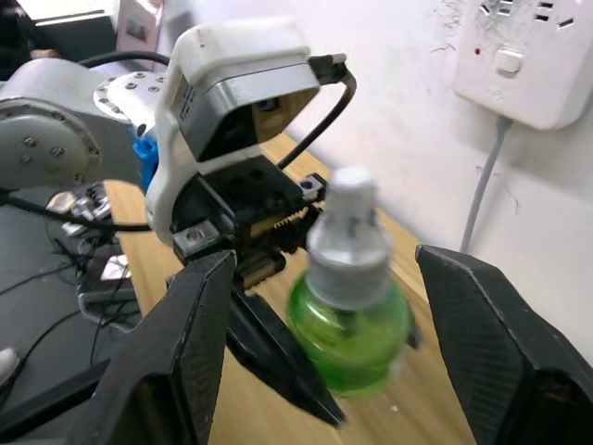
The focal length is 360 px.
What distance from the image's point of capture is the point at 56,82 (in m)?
0.193

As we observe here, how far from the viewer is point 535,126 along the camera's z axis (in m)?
0.238

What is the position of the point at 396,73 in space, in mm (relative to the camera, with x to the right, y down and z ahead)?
(100, -154, 365)

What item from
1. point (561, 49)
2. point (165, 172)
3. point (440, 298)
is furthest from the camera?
point (561, 49)

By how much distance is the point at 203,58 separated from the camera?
0.107 m

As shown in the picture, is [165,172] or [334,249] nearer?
[334,249]

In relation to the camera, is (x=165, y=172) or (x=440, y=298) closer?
(x=440, y=298)

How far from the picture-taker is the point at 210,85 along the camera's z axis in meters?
0.110

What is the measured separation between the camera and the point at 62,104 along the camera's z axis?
0.186 meters

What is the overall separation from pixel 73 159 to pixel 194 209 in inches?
3.68

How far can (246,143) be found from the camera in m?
0.151

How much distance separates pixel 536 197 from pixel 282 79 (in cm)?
25.7

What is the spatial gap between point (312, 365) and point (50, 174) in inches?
7.25

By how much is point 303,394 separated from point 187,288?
0.210ft

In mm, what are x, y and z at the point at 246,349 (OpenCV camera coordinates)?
(-19, 46, 132)

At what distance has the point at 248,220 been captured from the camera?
0.480 feet

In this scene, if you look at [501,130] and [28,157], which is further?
[501,130]

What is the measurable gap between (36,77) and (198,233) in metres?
0.136

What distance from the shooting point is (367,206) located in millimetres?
111

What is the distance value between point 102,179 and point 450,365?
0.214 metres

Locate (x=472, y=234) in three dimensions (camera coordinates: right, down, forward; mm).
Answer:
(174, 9, 360)

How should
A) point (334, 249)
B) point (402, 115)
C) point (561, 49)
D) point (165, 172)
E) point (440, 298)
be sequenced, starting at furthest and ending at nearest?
point (402, 115)
point (561, 49)
point (165, 172)
point (334, 249)
point (440, 298)

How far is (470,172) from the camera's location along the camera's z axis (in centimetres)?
33.1
